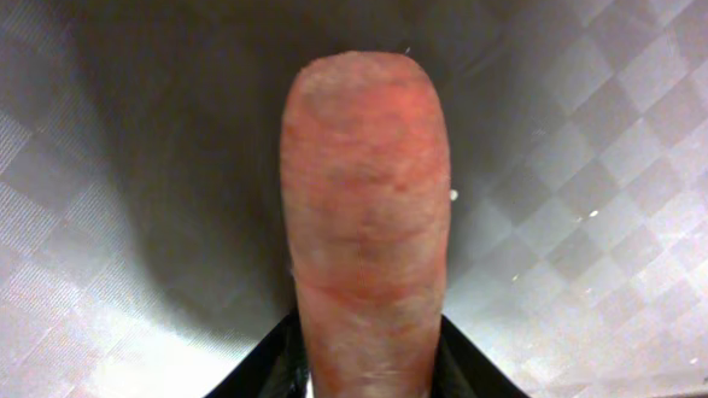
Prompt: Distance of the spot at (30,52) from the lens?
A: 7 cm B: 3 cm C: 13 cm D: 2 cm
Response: A

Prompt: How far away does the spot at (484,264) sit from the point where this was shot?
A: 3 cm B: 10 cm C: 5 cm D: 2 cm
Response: B

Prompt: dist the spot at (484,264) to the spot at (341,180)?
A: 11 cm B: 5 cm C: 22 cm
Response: B

